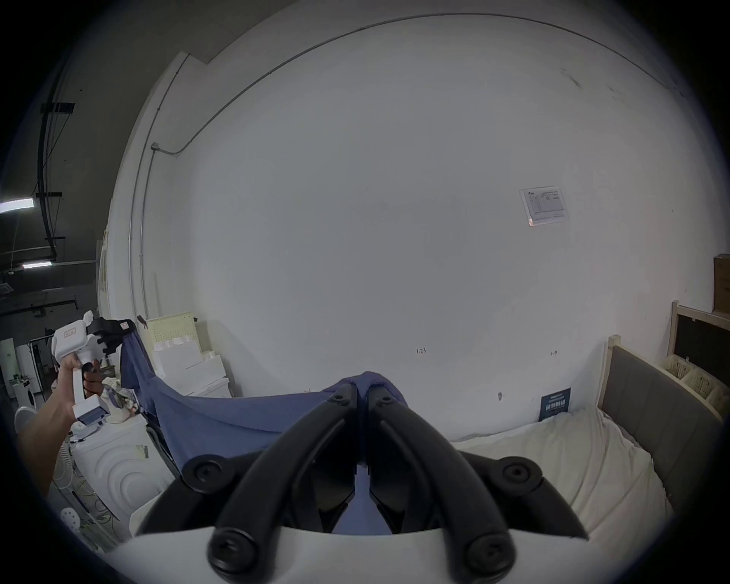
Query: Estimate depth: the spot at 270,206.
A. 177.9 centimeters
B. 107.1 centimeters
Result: B. 107.1 centimeters
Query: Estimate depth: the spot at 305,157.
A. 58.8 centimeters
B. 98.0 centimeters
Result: B. 98.0 centimeters
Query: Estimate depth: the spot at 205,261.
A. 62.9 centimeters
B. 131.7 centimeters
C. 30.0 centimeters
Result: B. 131.7 centimeters
